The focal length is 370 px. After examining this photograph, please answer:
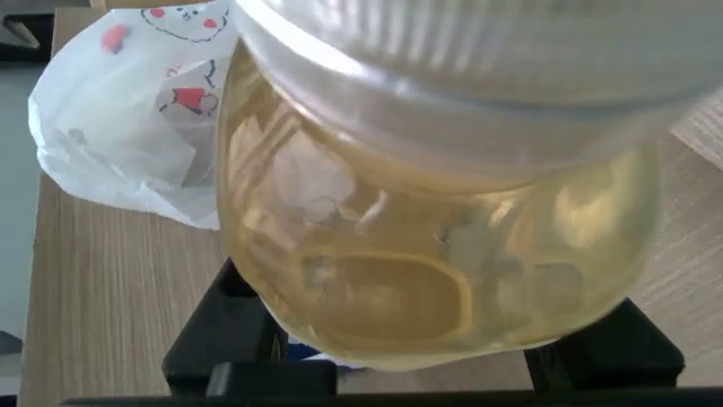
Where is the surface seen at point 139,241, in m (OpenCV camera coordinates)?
(-0.193, 0.034, 0.321)

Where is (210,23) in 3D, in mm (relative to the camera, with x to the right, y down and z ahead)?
(-140, -168, 343)

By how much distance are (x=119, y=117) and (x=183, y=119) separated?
0.075 metres

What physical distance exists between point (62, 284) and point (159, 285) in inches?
2.68

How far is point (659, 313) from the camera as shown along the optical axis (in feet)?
0.932

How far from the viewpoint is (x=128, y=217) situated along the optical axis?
33.3 cm

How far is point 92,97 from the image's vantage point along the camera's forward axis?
31.0cm

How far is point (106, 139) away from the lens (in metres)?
0.305

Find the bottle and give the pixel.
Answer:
(441, 226)

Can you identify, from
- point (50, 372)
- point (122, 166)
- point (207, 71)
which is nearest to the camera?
point (50, 372)

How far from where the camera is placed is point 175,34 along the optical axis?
342 mm

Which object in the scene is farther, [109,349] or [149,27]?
[149,27]

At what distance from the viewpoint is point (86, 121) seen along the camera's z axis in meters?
0.297

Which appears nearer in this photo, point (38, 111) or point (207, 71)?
point (38, 111)

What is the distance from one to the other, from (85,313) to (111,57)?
216mm

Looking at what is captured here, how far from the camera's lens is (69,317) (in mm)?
269

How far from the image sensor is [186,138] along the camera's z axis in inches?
15.15

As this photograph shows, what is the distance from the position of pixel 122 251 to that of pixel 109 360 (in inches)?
3.59
